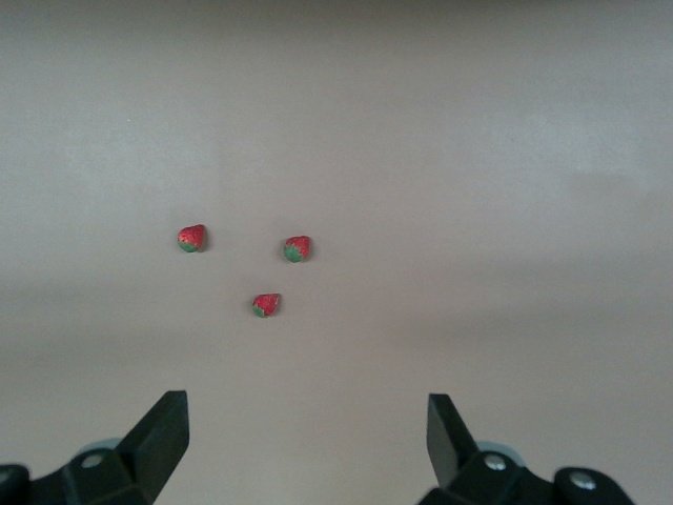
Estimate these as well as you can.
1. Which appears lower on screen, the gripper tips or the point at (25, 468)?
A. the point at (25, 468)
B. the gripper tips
A. the point at (25, 468)
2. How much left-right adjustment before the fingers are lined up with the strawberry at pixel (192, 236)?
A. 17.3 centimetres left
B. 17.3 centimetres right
A. 17.3 centimetres left
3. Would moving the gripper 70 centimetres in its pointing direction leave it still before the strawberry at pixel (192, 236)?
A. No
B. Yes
A. No
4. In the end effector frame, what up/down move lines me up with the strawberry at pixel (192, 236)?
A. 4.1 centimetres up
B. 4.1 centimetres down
A. 4.1 centimetres up
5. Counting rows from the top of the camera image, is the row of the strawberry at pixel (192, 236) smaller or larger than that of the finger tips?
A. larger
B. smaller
B. smaller
